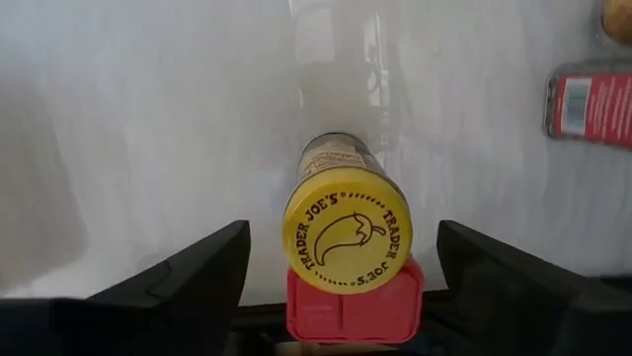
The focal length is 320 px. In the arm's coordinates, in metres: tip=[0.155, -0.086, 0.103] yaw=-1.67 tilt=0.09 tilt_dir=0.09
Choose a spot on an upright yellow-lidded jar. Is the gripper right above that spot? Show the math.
Upright yellow-lidded jar: pixel (348, 237)
Spot straight below the gripper: (347, 237)
Offset right in the image ~ 0.000 m
Offset up in the image ~ 0.000 m
Image right, in the arm's axes = (cos(yaw), sin(yaw)) = (cos(-1.67), sin(-1.67)) = (-0.099, -0.995)
Image up, in the arm's axes = (-sin(yaw), cos(yaw)) = (0.995, -0.099)
Move = offset right * image right + offset up * image up = 0.000 * (-0.099, -0.995) + 0.000 * (0.995, -0.099) = (0.000, 0.000) m
Target = tip + move = (0.155, -0.086) + (0.000, 0.000) = (0.155, -0.086) m
Length of the move = sqrt(0.000**2 + 0.000**2) = 0.000 m
Lined up (within 0.02 m)? 0.000 < 0.02, so yes
